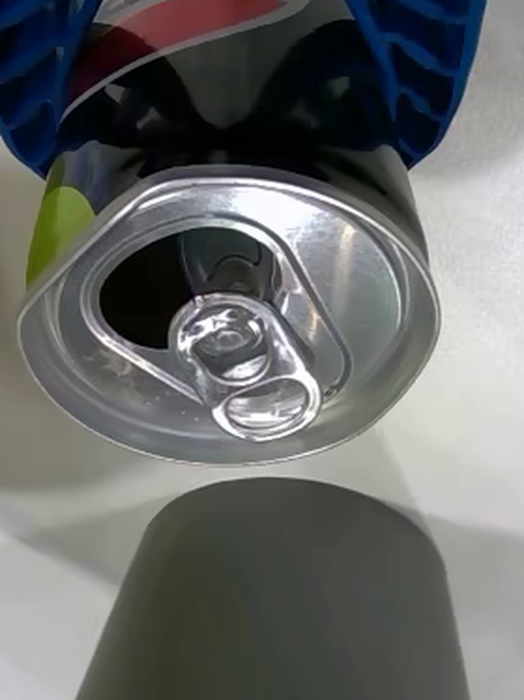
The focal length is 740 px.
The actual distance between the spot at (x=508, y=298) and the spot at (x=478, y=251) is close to 2.2 cm.
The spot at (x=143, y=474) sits 33.5 cm from the camera.
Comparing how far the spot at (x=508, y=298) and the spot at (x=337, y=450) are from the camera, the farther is the spot at (x=337, y=450).
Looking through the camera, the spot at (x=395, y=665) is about 26.3 cm away.
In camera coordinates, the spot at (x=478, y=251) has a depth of 24.2 cm.
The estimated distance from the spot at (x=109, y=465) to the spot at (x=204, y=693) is 12.1 cm.
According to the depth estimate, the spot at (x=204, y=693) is 24.6 cm from the camera.
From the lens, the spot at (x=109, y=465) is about 33.4 cm away.
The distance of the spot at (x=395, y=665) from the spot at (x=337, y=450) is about 8.8 cm.
